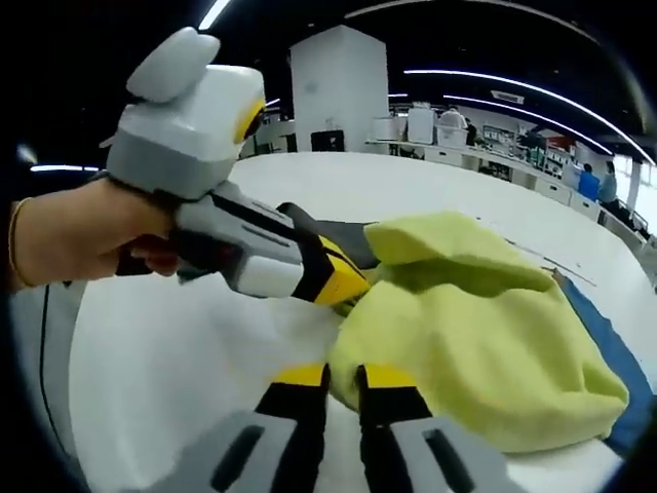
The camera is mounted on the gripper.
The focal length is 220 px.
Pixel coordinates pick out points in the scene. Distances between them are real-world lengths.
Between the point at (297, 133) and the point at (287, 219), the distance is 314 cm.
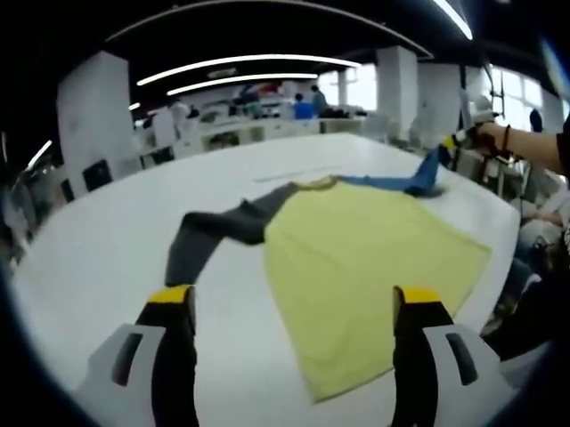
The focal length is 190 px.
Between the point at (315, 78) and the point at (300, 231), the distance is 724 cm.
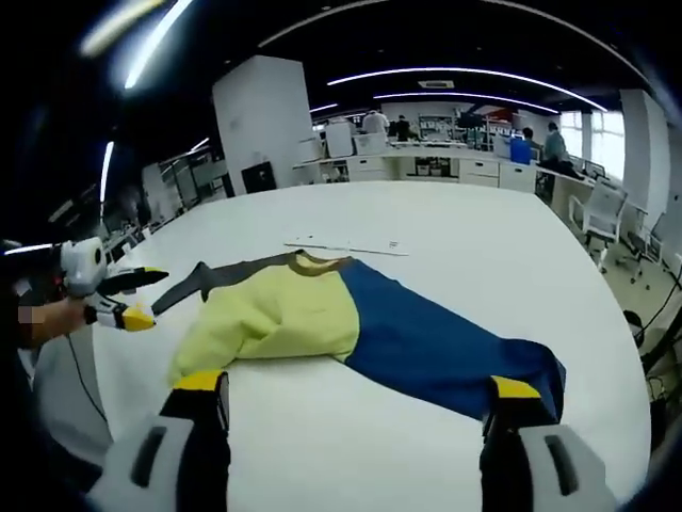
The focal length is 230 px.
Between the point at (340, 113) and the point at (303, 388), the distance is 697 cm.
